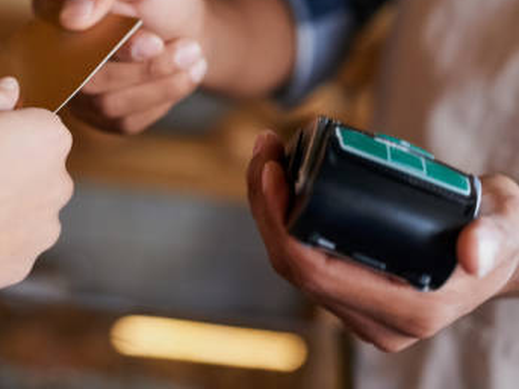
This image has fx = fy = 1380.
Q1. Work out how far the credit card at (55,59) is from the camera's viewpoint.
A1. Measured from the camera, the credit card at (55,59) is 58.0 cm away.

